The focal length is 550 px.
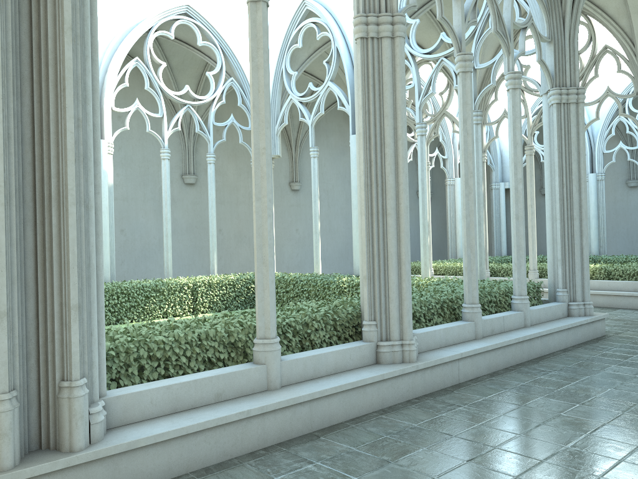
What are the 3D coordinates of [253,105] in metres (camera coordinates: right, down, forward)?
(-0.59, -1.20, 4.94)

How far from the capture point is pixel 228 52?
1474 centimetres

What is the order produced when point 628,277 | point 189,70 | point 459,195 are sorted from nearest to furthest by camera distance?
point 628,277 < point 189,70 < point 459,195

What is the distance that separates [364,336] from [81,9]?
394 cm

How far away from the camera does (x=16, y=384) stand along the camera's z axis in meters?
3.38

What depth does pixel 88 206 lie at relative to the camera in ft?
12.5

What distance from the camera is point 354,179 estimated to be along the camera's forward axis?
12.4 m

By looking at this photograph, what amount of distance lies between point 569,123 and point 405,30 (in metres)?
4.42

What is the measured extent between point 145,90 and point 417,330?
558 inches

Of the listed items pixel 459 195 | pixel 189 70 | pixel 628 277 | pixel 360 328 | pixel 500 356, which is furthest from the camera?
pixel 459 195

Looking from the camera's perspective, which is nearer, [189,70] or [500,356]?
[500,356]

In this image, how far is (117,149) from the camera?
668 inches

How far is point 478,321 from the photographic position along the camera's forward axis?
23.3ft

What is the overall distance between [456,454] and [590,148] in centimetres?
2052

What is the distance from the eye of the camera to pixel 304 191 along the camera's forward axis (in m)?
22.0

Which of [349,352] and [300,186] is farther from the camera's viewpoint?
[300,186]

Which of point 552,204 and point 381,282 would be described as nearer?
point 381,282

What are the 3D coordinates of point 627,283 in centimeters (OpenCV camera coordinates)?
(711, 101, 1272)

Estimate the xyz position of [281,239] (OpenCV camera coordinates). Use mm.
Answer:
(-1443, -12, 21154)

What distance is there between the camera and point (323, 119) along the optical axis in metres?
22.8

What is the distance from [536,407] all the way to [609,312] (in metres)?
7.81

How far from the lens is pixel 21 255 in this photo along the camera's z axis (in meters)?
3.50

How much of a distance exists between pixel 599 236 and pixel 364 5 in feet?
60.7
